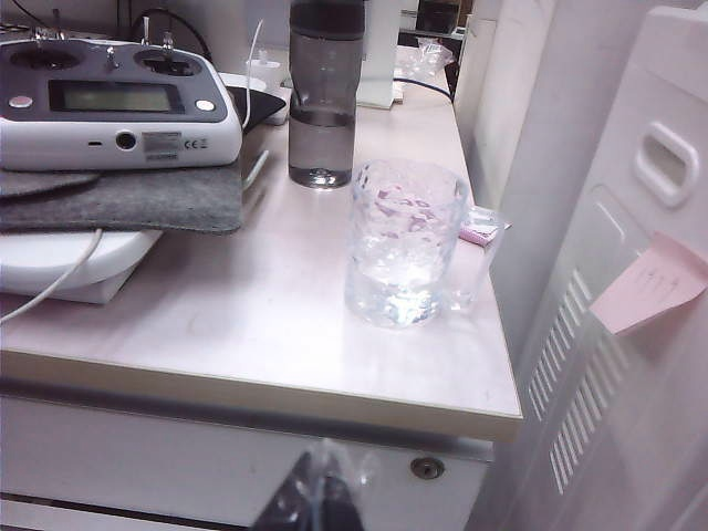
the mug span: 118 mm
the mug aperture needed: 69 mm
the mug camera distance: 316 mm
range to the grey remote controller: 355 mm
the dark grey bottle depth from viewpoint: 490 mm
